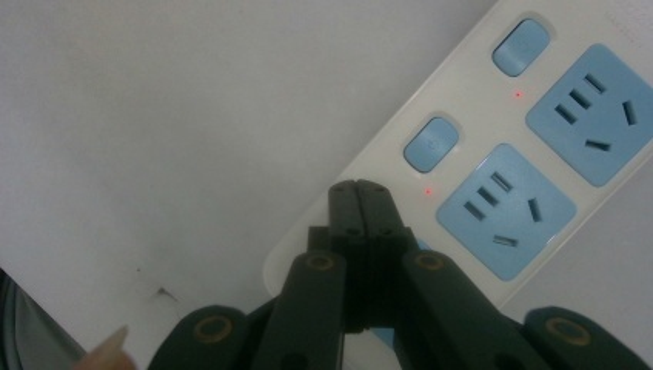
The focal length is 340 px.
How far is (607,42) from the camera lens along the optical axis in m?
0.105

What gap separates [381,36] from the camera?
0.136m

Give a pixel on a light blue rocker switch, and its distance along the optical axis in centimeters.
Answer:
(430, 144), 10.9 centimeters

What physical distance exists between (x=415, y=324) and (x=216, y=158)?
0.107 meters

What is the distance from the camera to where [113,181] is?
14.4cm

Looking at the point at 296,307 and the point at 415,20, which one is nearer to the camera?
the point at 296,307

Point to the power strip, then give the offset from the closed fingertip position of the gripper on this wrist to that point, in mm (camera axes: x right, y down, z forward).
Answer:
[493, 154], offset (46, -16, -4)

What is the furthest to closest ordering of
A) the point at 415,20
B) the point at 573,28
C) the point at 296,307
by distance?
the point at 415,20, the point at 573,28, the point at 296,307

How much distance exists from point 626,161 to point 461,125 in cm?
5.4

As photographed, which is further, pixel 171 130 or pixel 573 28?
pixel 171 130

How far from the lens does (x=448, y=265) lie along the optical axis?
2.76 inches

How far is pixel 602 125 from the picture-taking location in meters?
0.106

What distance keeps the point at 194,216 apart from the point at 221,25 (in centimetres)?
8.1

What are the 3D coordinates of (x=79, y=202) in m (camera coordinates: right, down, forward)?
(-0.107, 0.008, 0.145)

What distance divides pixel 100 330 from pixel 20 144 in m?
0.089

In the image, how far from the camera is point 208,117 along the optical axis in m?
0.141

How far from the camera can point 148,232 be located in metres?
0.145

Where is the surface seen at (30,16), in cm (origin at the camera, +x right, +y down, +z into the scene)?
(-12.4, -7.1, 14.0)

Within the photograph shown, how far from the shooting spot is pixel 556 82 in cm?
10.6
